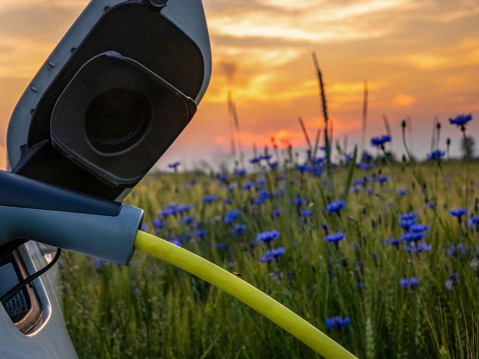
Operator: What's the depth to point x=41, y=110?
Robot: 627 mm.
Operator: Say the depth of the black plastic housing at x=118, y=119.
Robot: Around 617 mm.
Operator: Please tell me the depth of the gray charging handle as seen from the camera.
Robot: Maybe 525 mm.
Operator: What's the depth to point x=17, y=226?
Robot: That's 525 mm.
Operator: Is point x=94, y=16 further away from the camera than point x=56, y=226?
Robot: Yes.
Operator: What's the straight distance from the black plastic housing at x=118, y=119 over to point x=94, y=16?
Robot: Estimated: 77 mm.
